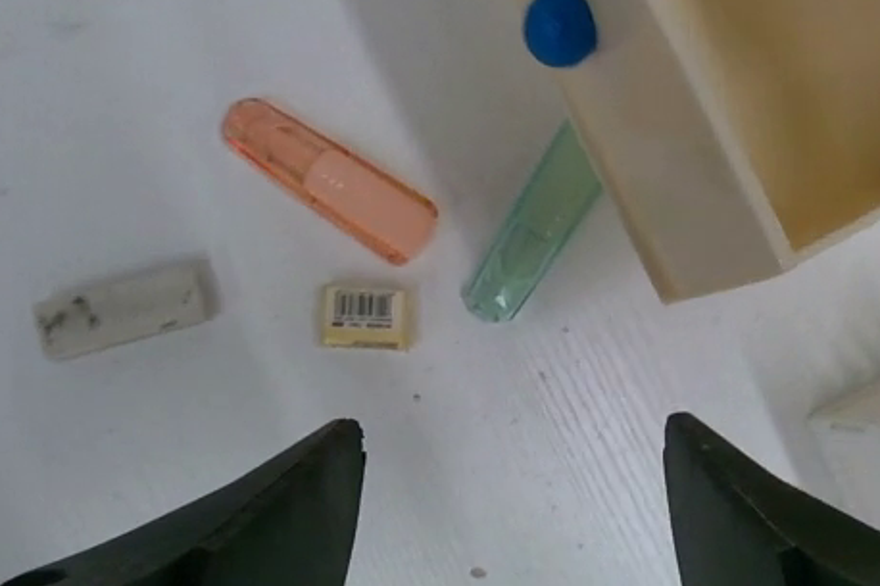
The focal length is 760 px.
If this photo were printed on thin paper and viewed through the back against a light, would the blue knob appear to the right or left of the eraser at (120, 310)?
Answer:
left
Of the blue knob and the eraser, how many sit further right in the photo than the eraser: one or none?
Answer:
one
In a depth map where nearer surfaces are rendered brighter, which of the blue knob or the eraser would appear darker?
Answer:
the eraser
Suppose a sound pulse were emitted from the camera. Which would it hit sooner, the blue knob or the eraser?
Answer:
the blue knob
